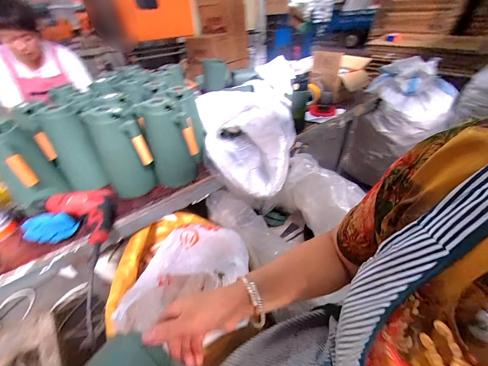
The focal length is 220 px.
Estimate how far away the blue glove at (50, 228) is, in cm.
56.0
